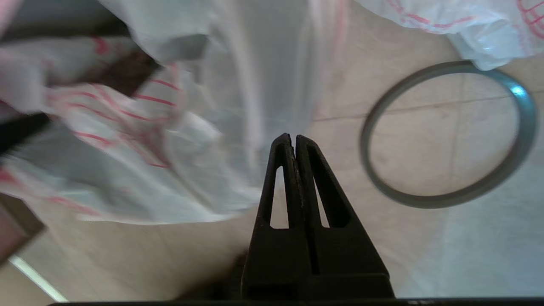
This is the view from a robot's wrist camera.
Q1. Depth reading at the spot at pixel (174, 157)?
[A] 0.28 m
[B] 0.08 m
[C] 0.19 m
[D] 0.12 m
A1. [C] 0.19 m

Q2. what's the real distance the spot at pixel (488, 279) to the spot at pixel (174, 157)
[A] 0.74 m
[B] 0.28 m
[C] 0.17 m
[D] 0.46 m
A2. [A] 0.74 m

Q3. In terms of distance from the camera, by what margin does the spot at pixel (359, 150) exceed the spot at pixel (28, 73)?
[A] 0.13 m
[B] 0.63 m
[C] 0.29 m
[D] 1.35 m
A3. [C] 0.29 m

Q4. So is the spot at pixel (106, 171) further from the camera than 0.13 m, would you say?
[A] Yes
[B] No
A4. [A] Yes

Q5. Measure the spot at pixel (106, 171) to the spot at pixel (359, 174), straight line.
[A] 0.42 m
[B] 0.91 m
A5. [A] 0.42 m

